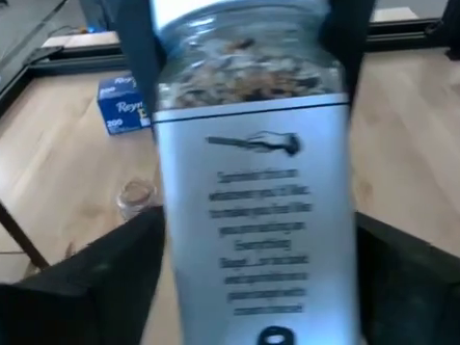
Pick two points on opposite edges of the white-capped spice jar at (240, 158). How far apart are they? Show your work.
True size ≈ 3.9 cm
Endpoints: (161, 162), (347, 153)
Size in the image = √((347 - 161)² + (162 - 153)²) = 186 px
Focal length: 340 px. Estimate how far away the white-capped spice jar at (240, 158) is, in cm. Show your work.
Depth = focal length · true size / size in the image = 340 · 3.9 / 186 = 7.1 cm
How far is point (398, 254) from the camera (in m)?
0.069
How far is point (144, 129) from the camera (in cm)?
46.4
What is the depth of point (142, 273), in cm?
8.2
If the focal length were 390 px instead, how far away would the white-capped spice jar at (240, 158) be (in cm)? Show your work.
Depth = focal length · true size / size in the image = 390 · 3.9 / 186 = 8.2 cm
